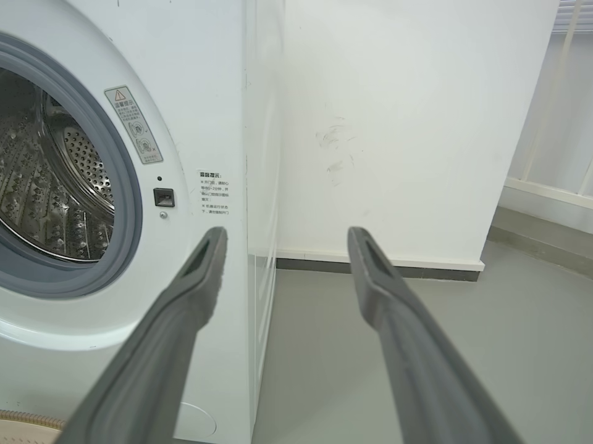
Quick check: how far is the point at (583, 81) from the white wall near (383, 124)? (Unit: cm) Round it.

roughly 98 centimeters

What's the z-distance of the white wall near (383, 124) from the camera? (Unit: cm) Round it.

The camera is 88 centimeters from the white wall near (383, 124).

Work out whether the point at (314, 82) or the point at (583, 81) is the more distant one.

The point at (583, 81) lies farther out.

So which is further, the point at (444, 36) or the point at (264, 407)?

The point at (444, 36) is the more distant one.

The point at (306, 284) closer than 40 centimeters to the lens? (yes/no)

No

Depth reading at the point at (75, 93)? (Unit: cm) Round it.

30 centimeters from the camera.

What depth does the camera see the point at (23, 417) at? (Unit: cm) Round it.

Maybe 42 centimeters.

